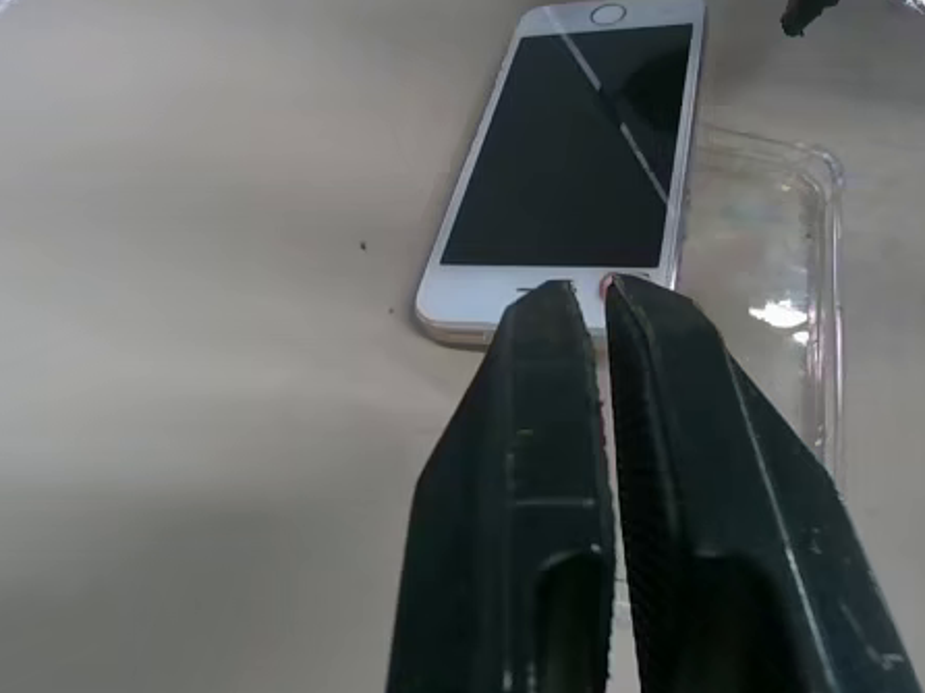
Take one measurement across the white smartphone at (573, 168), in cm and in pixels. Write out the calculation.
Physical size ≈ 5.5 cm
Edges: (467, 156), (686, 182)
Apparent size = √((686 − 467)² + (182 − 156)²) = 221 px
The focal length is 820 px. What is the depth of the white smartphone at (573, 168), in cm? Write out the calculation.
Distance from the camera = focal length × physical size / apparent size = 820 × 5.5 / 221 = 20.4 cm
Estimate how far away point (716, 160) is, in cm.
21.8
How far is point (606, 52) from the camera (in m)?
0.226
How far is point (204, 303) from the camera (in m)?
0.176
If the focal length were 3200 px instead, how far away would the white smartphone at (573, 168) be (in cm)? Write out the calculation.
Distance from the camera = focal length × physical size / apparent size = 3200 × 5.5 / 221 = 79.6 cm
